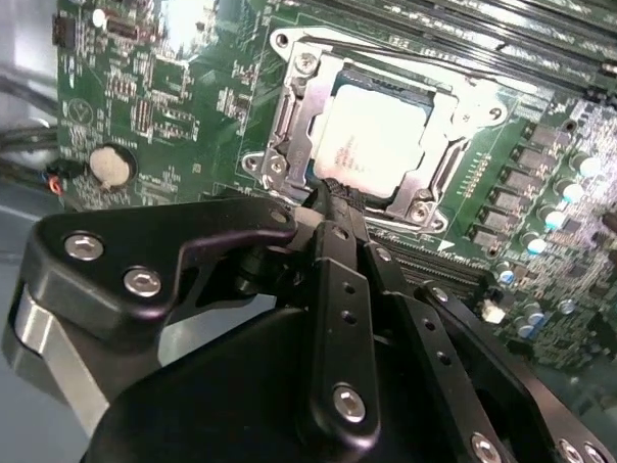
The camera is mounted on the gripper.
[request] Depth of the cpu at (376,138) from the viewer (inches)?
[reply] 6.8 in, roughly.
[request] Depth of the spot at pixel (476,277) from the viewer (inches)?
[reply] 8.1 in, roughly.
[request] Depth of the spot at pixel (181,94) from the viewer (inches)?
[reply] 7.1 in, roughly.
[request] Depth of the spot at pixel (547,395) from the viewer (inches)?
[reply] 3.6 in, roughly.
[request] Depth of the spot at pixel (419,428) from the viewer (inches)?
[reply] 2.9 in, roughly.
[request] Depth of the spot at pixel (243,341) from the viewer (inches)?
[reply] 2.9 in, roughly.
